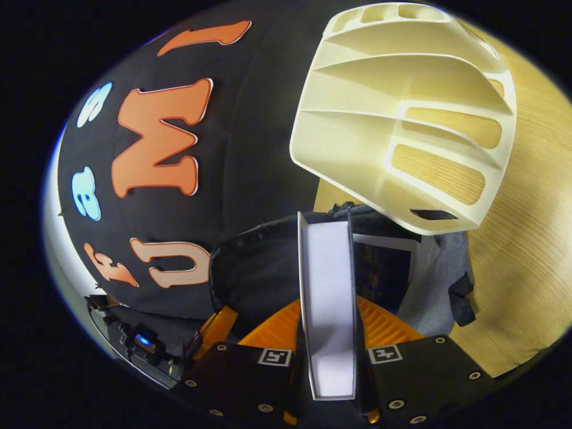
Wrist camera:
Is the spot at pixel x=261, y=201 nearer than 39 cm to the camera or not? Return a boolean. false
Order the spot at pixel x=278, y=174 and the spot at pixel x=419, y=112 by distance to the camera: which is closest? the spot at pixel x=419, y=112
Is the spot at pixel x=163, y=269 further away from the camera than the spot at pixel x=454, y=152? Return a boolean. true
